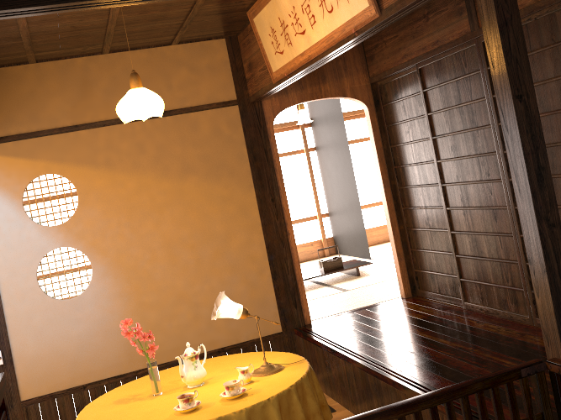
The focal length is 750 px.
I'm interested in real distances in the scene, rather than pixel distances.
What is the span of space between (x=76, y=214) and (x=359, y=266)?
12.2ft

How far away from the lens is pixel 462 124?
17.8 ft

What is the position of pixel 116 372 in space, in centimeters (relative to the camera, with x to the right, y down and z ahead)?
(-132, 130, 617)

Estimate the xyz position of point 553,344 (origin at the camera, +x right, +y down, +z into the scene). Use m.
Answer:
(1.04, 0.51, 2.84)

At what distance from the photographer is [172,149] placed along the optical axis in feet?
20.6

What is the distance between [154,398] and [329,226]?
11.4 metres

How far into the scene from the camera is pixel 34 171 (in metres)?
6.01

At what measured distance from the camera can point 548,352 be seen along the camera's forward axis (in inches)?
113

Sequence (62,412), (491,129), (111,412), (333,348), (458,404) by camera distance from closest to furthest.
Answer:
(458,404) < (111,412) < (491,129) < (333,348) < (62,412)

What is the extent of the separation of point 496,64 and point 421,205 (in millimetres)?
3709

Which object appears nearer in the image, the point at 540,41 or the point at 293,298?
the point at 540,41

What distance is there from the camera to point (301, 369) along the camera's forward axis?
423cm

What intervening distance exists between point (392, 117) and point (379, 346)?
2.23 meters

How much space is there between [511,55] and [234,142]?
12.8ft

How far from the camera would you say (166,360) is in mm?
6276

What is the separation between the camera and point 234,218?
643 centimetres

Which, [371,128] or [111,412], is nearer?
[111,412]

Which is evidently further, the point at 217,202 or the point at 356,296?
the point at 356,296

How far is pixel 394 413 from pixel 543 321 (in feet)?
2.44

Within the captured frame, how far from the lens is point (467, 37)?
505cm

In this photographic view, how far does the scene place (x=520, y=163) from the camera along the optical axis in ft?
9.14

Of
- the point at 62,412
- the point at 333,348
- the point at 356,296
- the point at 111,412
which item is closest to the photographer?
the point at 111,412

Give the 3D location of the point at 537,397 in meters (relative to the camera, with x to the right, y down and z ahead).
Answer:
(0.94, 0.68, 2.73)
